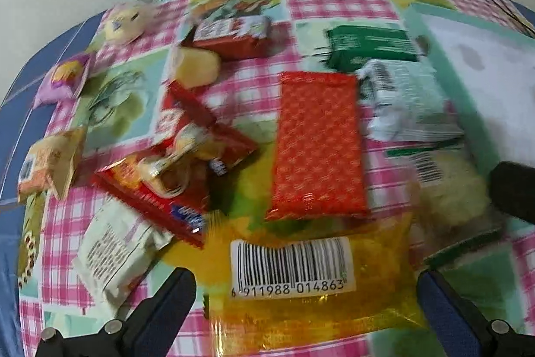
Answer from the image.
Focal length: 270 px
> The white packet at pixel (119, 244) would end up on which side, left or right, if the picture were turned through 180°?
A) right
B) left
A
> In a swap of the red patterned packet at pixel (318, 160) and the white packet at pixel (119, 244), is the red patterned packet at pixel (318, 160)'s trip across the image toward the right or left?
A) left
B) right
A
